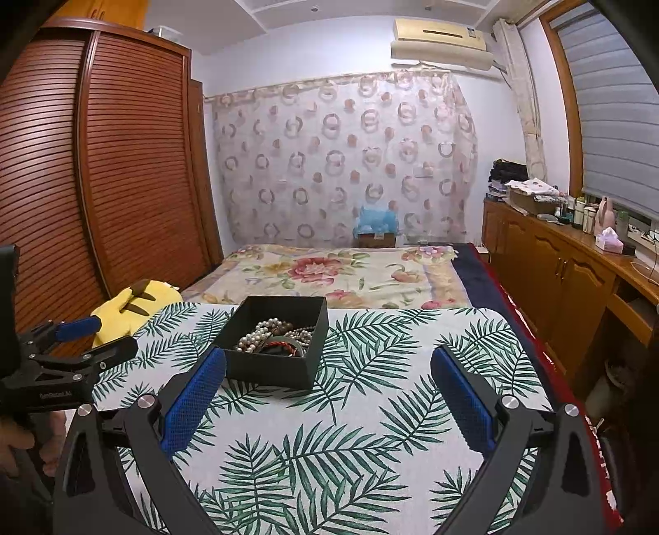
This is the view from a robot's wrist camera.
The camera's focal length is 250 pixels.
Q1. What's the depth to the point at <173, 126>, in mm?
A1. Maybe 968 mm.

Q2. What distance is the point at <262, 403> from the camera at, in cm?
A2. Estimated at 26.5 cm.

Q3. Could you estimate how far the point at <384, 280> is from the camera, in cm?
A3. About 113.7 cm.

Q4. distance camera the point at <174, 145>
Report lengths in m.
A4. Depth: 1.007 m.

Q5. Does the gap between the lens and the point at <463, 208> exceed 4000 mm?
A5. Nope

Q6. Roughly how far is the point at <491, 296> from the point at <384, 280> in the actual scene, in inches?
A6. It comes to 19.3 in.

